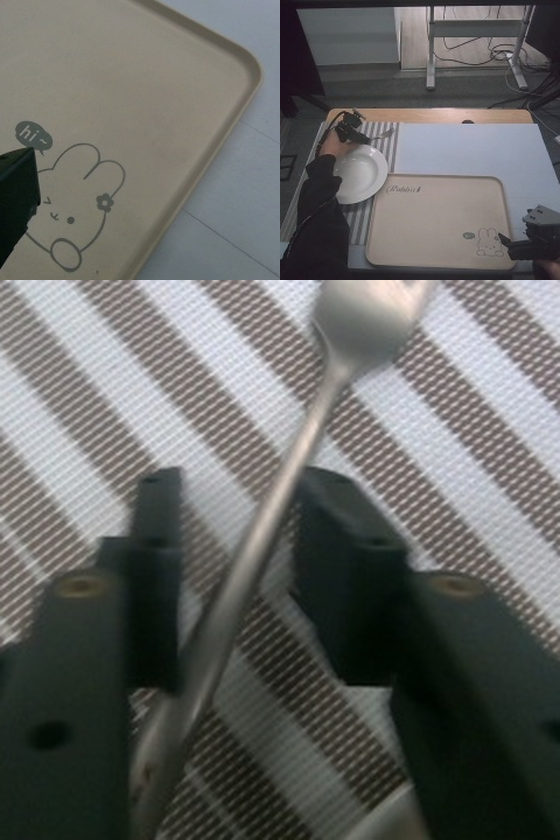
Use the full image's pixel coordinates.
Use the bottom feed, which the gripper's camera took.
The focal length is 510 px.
- Which object lies further away from the lens, the surface at x=448, y=616 or the surface at x=68, y=462?
- The surface at x=68, y=462
- Depth of the surface at x=192, y=602 from the viewer? I need it in cm.
- 9.8 centimeters
- What distance separates the fork located at x=262, y=535 from the camera? I need it in cm.
- 9.9 centimeters
